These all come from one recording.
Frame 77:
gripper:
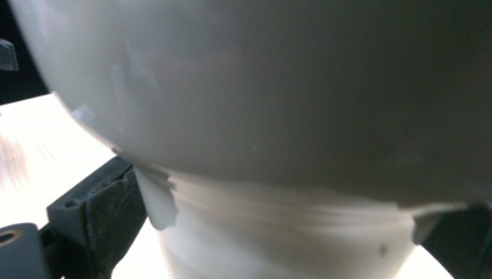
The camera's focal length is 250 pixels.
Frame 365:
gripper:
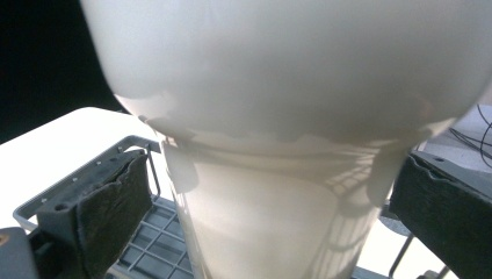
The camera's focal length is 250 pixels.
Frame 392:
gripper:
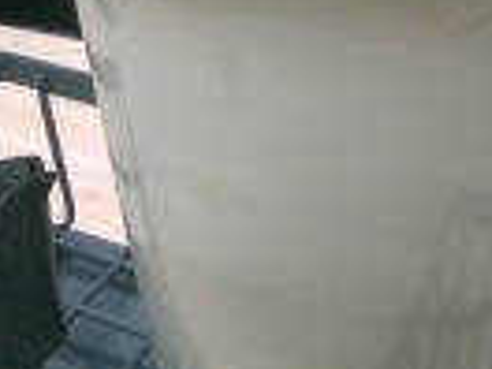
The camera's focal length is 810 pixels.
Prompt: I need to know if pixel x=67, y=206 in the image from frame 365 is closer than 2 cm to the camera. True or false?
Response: False

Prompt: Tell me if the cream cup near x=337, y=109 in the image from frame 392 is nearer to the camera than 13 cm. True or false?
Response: True

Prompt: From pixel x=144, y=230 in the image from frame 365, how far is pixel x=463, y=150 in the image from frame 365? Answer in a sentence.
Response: A string stretched from pixel x=144, y=230 in the image from frame 365 to pixel x=463, y=150 in the image from frame 365 would measure 182.0 cm.

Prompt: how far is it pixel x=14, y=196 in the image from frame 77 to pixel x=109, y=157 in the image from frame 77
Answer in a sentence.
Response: The vector from pixel x=14, y=196 in the image from frame 77 to pixel x=109, y=157 in the image from frame 77 has a length of 7.8 cm.

